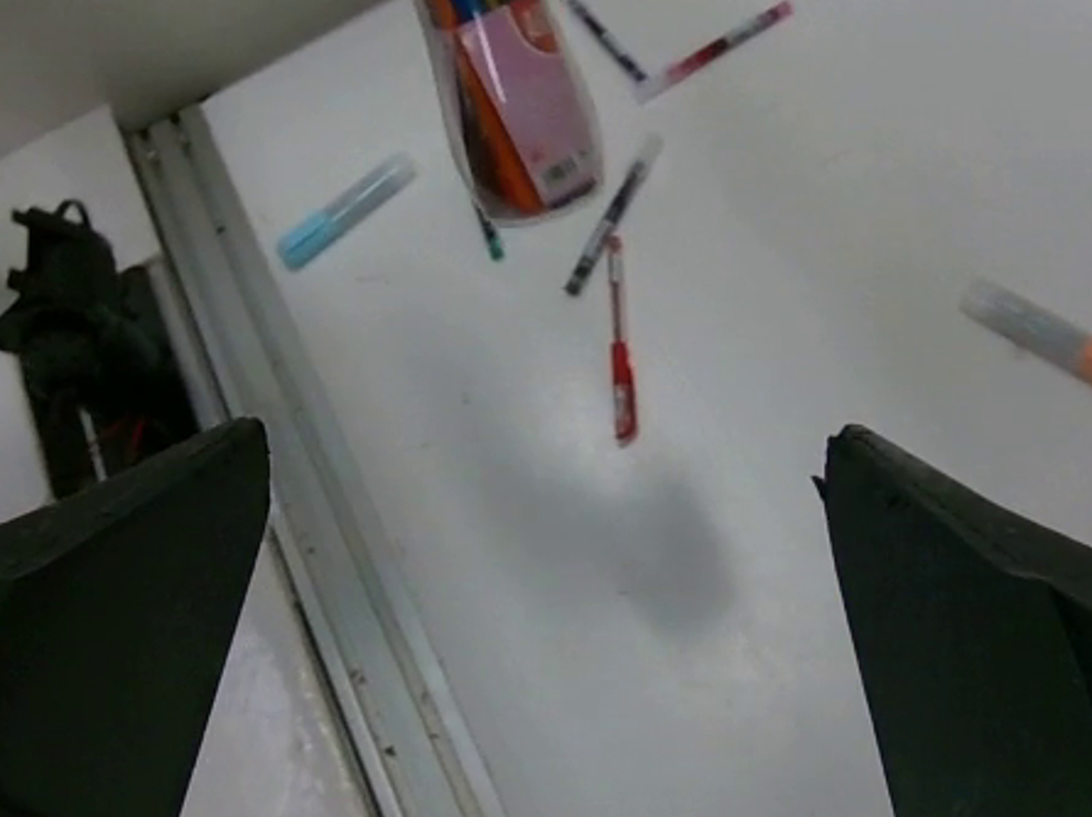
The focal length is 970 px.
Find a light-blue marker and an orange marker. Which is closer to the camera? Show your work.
Light-blue marker: pixel (339, 217), depth ≈ 71.6 cm
Orange marker: pixel (1041, 332), depth ≈ 56.7 cm
Depths: 56.7 < 71.6
Closer: orange marker
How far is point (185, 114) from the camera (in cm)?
82.8
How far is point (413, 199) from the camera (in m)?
0.720
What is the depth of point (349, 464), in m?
0.620
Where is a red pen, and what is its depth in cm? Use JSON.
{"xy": [622, 374], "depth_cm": 60.9}
